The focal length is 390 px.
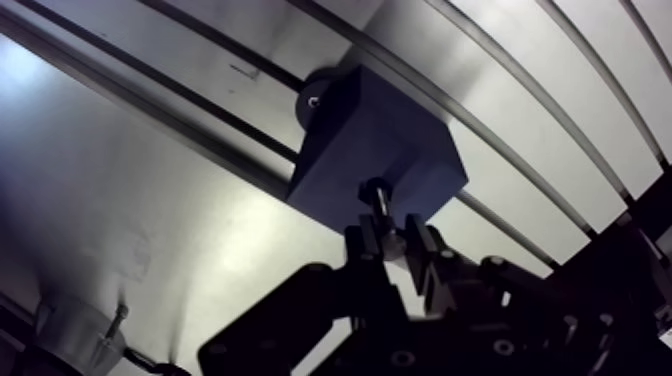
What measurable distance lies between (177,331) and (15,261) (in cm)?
26.4

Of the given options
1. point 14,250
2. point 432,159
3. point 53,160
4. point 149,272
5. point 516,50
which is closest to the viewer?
point 432,159

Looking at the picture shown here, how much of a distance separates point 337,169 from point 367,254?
0.07 m

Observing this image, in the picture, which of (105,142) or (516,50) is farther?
(105,142)

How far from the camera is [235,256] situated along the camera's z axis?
33.6cm

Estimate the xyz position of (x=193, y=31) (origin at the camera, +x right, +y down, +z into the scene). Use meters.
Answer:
(-0.086, -0.108, 0.233)

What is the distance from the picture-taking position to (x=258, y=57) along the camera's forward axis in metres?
0.25

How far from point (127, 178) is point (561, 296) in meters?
0.31

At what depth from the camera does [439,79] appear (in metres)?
0.24

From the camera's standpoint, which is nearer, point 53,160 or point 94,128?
point 94,128

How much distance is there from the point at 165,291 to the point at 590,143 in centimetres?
43.3

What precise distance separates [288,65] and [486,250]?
229 millimetres

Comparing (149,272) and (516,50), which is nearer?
(516,50)

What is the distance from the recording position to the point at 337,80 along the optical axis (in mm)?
238

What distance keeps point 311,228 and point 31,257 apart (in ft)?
1.26

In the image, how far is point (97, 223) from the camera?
1.100ft

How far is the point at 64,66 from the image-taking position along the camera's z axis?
9.57 inches

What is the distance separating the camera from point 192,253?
341 mm

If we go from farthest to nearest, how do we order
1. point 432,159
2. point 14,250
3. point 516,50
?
point 14,250, point 516,50, point 432,159

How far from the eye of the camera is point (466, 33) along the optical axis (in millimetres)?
221

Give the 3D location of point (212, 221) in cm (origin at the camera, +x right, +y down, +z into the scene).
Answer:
(-9.2, 2.5, 31.4)

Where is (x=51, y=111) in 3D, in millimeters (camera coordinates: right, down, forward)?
(-231, -69, 264)

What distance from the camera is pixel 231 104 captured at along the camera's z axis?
0.26m
